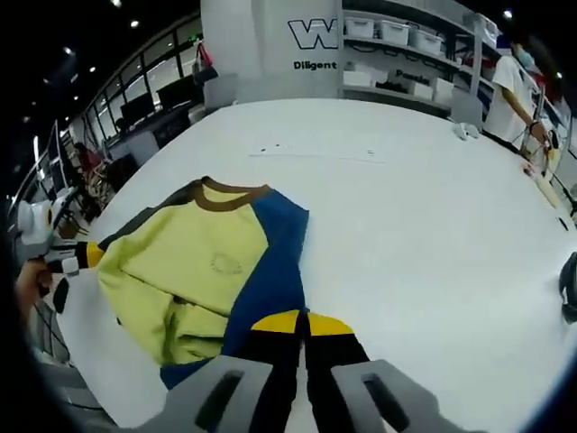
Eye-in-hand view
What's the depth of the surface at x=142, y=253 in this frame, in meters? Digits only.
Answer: 0.186
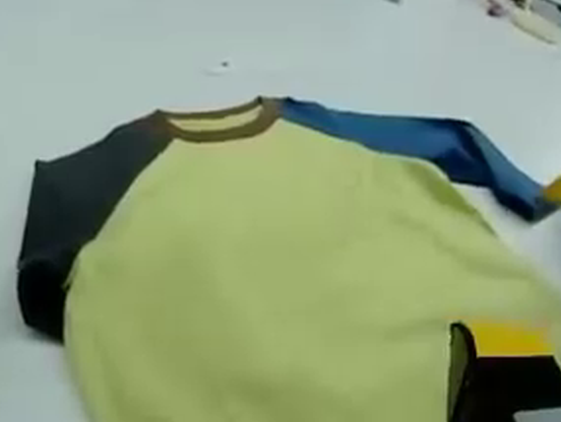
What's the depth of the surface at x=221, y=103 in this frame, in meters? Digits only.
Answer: 0.449
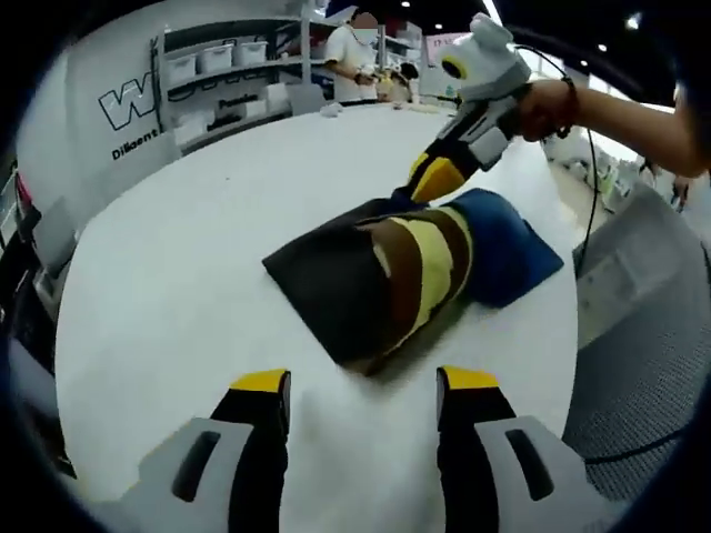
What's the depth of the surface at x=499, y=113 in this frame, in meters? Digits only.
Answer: 0.135
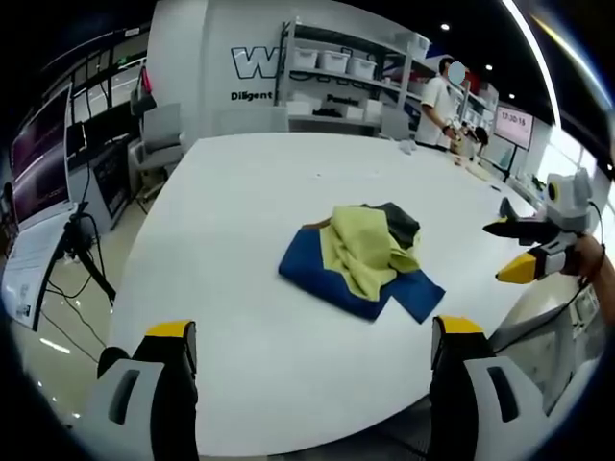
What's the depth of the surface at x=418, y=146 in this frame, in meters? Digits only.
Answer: 1.306
